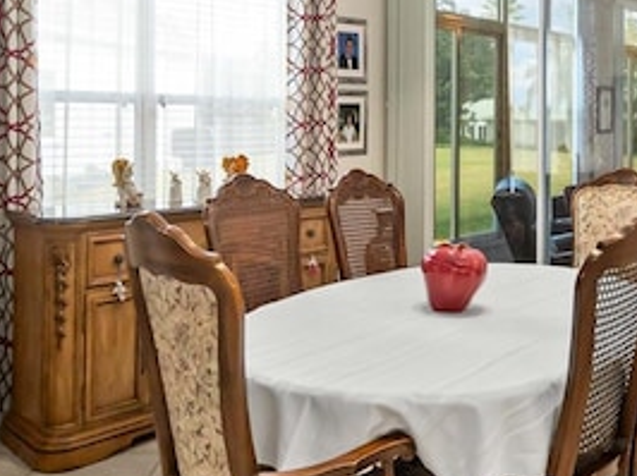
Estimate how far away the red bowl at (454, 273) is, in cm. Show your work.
Endpoints: (454, 242), (454, 313)
Actual size ≈ 20.3 cm
Size in pixels = 313 - 242 = 71 px
Focal length ≈ 760 px
Depth = focal length * actual size / size in pixels = 760 * 20.3 / 71 = 217.3 cm
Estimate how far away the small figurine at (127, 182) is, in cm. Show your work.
Endpoints: (124, 157), (130, 213)
Actual size ≈ 24.6 cm
Size in pixels = sqrt((130 - 124)^2 + (213 - 157)^2) = 56 px
Depth = focal length * actual size / size in pixels = 760 * 24.6 / 56 = 333.9 cm
